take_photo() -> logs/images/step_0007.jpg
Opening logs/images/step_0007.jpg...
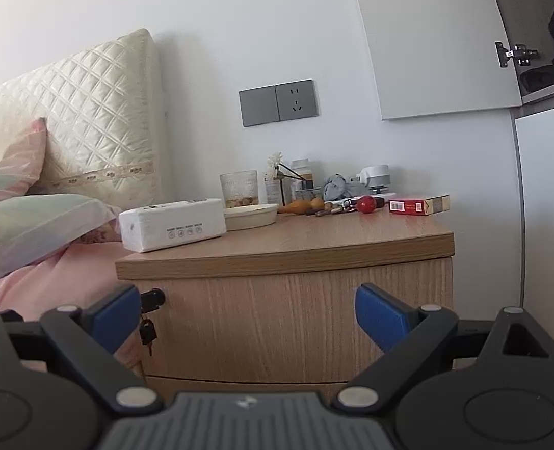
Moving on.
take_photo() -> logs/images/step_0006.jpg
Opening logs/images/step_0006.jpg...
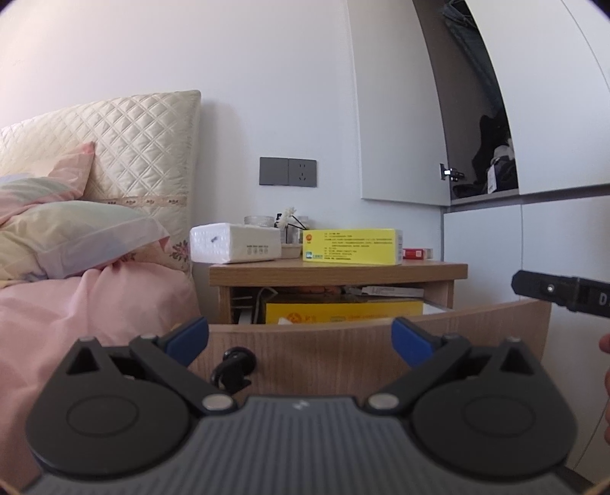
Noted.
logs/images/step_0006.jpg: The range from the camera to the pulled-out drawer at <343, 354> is 19.5 cm.
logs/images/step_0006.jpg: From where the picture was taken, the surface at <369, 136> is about 84.3 cm away.
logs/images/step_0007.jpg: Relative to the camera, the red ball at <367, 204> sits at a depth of 60.7 cm.
